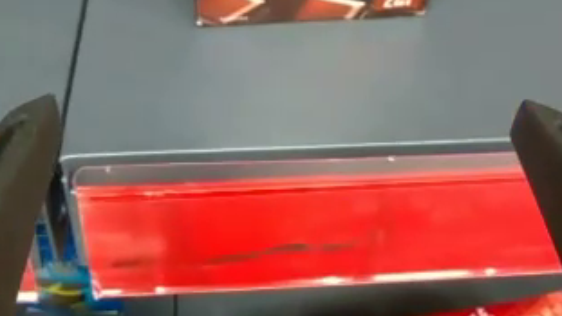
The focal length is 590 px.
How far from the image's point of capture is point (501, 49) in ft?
0.72

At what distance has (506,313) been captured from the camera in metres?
0.46

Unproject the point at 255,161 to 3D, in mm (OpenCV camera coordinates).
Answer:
(-8, 1, 184)

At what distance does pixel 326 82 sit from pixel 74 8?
103mm

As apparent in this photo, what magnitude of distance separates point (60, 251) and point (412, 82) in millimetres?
134

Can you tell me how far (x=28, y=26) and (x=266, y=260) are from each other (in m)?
0.13

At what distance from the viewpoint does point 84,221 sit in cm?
18.0

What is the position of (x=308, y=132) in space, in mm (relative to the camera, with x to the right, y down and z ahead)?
(8, -8, 191)

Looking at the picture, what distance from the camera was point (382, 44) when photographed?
218 millimetres

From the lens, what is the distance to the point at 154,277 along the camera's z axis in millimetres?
187

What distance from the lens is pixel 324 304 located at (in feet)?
1.88

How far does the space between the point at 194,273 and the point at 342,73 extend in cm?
8.5

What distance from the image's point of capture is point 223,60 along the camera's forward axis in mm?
210

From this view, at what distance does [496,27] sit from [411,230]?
0.09 m

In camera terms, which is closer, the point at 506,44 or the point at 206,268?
the point at 206,268

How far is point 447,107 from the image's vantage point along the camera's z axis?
200mm

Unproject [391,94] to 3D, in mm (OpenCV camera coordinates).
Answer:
(37, -22, 203)

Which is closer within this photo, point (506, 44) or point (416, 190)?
point (416, 190)

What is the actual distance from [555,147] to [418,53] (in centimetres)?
11.1

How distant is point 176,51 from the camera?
212 millimetres

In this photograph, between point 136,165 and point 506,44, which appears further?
point 506,44
